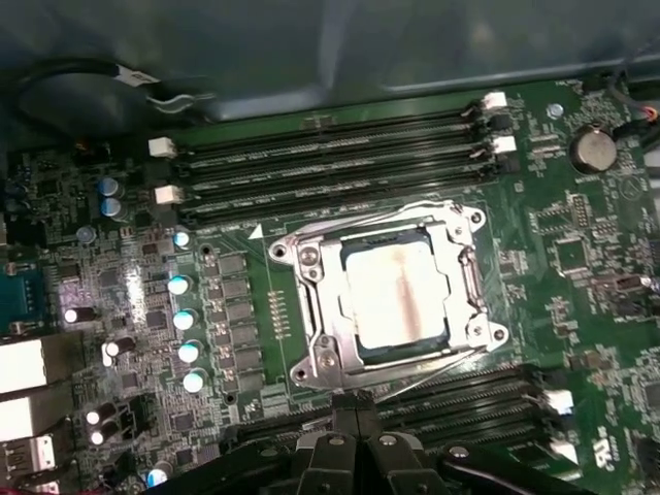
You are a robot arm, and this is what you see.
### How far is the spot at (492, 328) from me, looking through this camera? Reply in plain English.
About 19.0 centimetres from the camera.

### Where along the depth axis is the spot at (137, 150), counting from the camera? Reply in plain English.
About 18.3 centimetres.

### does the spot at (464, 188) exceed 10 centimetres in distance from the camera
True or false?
True.

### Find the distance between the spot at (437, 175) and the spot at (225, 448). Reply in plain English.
I'd say 15.5 centimetres.

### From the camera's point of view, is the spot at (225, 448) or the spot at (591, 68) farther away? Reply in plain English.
The farther one is the spot at (591, 68).

